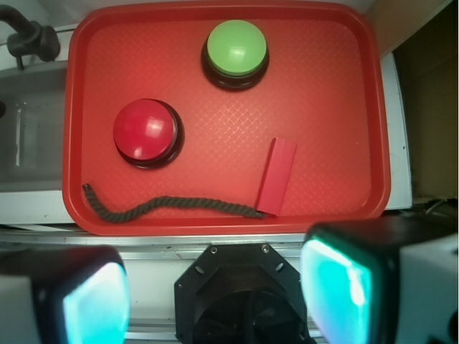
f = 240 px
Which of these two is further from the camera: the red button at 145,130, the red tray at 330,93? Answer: The red tray.
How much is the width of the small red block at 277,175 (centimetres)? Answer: 3.1 cm.
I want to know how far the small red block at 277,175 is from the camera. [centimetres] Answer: 29.2 cm.
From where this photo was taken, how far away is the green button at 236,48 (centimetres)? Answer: 27.9 cm.
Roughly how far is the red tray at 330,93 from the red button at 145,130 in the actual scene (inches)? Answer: 9.6 in.
